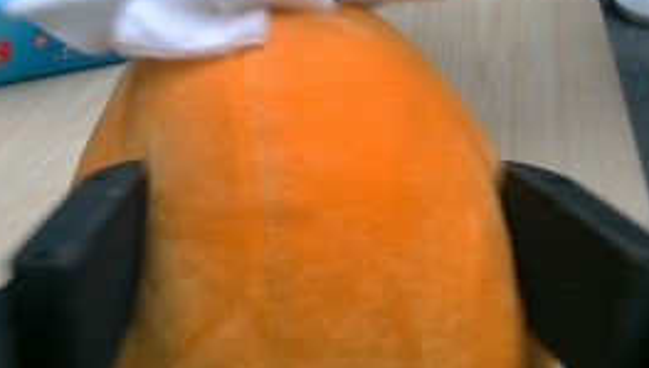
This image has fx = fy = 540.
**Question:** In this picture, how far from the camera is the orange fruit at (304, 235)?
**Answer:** Depth: 7.3 cm.

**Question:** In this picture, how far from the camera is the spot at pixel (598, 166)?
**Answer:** Depth: 24.3 cm.

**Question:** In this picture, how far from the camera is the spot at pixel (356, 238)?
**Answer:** Depth: 7.3 cm.

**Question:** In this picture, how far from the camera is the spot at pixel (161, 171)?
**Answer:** Depth: 8.3 cm.

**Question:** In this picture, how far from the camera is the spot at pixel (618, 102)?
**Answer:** Depth: 27.2 cm.

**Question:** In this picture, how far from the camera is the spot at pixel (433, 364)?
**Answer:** Depth: 7.0 cm.

